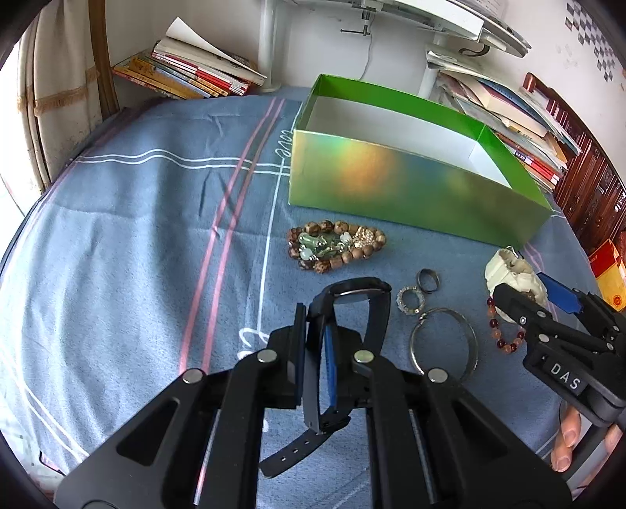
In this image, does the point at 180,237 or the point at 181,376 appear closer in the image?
the point at 181,376

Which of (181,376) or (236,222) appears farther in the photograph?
(236,222)

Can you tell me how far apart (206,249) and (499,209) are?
260 millimetres

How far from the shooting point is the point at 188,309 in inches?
5.66

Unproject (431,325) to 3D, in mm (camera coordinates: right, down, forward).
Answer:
(88, 57, 157)

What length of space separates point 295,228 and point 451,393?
15.5 centimetres

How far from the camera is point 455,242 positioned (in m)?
0.21

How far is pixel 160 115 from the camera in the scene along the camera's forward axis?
31.9 cm

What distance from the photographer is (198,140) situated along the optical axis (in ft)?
0.88

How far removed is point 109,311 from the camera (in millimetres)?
130

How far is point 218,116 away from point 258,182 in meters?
0.19

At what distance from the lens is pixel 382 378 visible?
6.5 centimetres

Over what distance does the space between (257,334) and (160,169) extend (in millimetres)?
211

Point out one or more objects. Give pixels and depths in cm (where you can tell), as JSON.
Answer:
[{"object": "dark ring", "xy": [427, 280]}, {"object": "silver bangle", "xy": [444, 343]}, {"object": "open green box", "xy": [415, 184], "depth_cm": 17.3}, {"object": "sparkly ring", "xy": [409, 300]}, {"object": "red-yellow box", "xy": [608, 274]}, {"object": "black watch", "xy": [360, 292], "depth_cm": 11.3}]

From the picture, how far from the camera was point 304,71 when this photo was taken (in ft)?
1.47

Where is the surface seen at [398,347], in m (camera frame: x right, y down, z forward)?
(0.057, 0.067, 0.145)

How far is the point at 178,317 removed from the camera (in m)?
0.14
